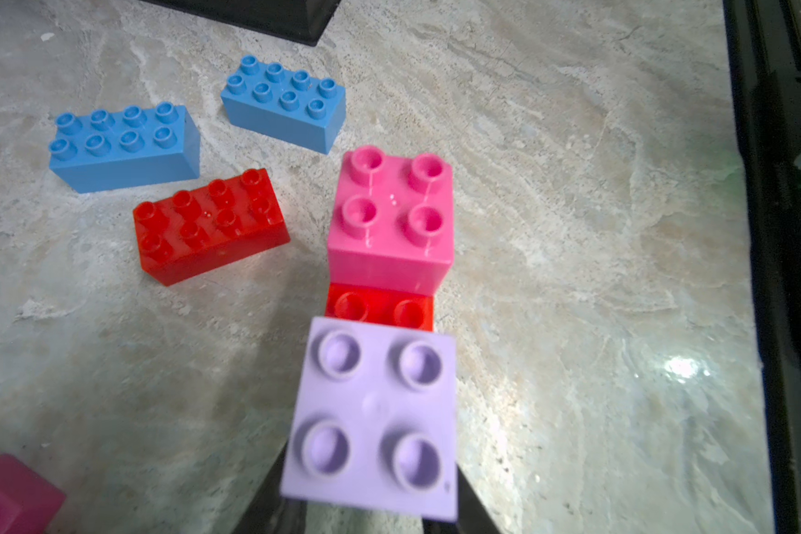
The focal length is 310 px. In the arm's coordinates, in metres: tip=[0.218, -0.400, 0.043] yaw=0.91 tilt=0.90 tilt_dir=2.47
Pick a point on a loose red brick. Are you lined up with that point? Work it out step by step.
Loose red brick: pixel (209, 226)
Spot straight below the gripper: (361, 448)
Gap right in the picture ~ -0.069 m
Gap up in the picture ~ 0.083 m
Picture right, in the arm's axes = (cos(yaw), sin(yaw)) = (cos(0.91), sin(0.91)) = (0.614, 0.790)
Picture up, in the arm's axes = (-sin(yaw), cos(yaw)) = (-0.790, 0.614)
Move = gap right * picture right + gap up * picture up = -0.069 * (0.614, 0.790) + 0.083 * (-0.790, 0.614) = (-0.108, -0.004) m
Target = tip + move = (0.218, -0.400) + (-0.108, -0.004) = (0.110, -0.404) m
Distance to move = sqrt((-0.108)**2 + (-0.004)**2) = 0.108 m
Lined up (within 0.02 m)? 0.108 >= 0.02, so no
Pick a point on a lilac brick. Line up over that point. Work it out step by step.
Lilac brick: pixel (375, 413)
Spot straight below the gripper: (361, 448)
Gap right in the picture ~ 0.002 m
Gap up in the picture ~ 0.007 m
Picture right, in the arm's axes = (cos(yaw), sin(yaw)) = (cos(0.91), sin(0.91)) = (0.614, 0.790)
Picture up, in the arm's axes = (-sin(yaw), cos(yaw)) = (-0.790, 0.614)
Move = gap right * picture right + gap up * picture up = 0.002 * (0.614, 0.790) + 0.007 * (-0.790, 0.614) = (-0.004, 0.006) m
Target = tip + move = (0.218, -0.400) + (-0.004, 0.006) = (0.214, -0.394) m
Distance to move = sqrt((-0.004)**2 + 0.006**2) = 0.007 m
Lined up before moving (within 0.02 m)? 0.007 < 0.02, so yes
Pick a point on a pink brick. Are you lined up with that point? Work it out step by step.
Pink brick: pixel (391, 221)
Spot straight below the gripper: (361, 448)
Gap right in the picture ~ 0.007 m
Gap up in the picture ~ 0.047 m
Picture right, in the arm's axes = (cos(yaw), sin(yaw)) = (cos(0.91), sin(0.91)) = (0.614, 0.790)
Picture up, in the arm's axes = (-sin(yaw), cos(yaw)) = (-0.790, 0.614)
Move = gap right * picture right + gap up * picture up = 0.007 * (0.614, 0.790) + 0.047 * (-0.790, 0.614) = (-0.033, 0.034) m
Target = tip + move = (0.218, -0.400) + (-0.033, 0.034) = (0.185, -0.366) m
Distance to move = sqrt((-0.033)**2 + 0.034**2) = 0.047 m
Lined up (within 0.02 m)? 0.047 >= 0.02, so no
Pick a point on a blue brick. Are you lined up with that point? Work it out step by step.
Blue brick: pixel (123, 146)
Spot straight below the gripper: (361, 448)
Gap right in the picture ~ -0.116 m
Gap up in the picture ~ 0.121 m
Picture right, in the arm's axes = (cos(yaw), sin(yaw)) = (cos(0.91), sin(0.91)) = (0.614, 0.790)
Picture up, in the arm's axes = (-sin(yaw), cos(yaw)) = (-0.790, 0.614)
Move = gap right * picture right + gap up * picture up = -0.116 * (0.614, 0.790) + 0.121 * (-0.790, 0.614) = (-0.167, -0.017) m
Target = tip + move = (0.218, -0.400) + (-0.167, -0.017) = (0.051, -0.417) m
Distance to move = sqrt((-0.167)**2 + (-0.017)**2) = 0.168 m
Lined up (within 0.02 m)? 0.168 >= 0.02, so no
